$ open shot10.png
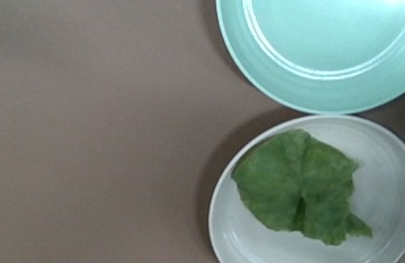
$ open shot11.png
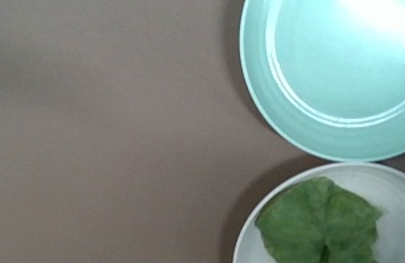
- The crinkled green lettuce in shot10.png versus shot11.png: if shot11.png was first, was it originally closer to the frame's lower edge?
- Yes.
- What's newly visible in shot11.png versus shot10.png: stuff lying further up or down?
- Up.
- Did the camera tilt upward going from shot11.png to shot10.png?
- No.
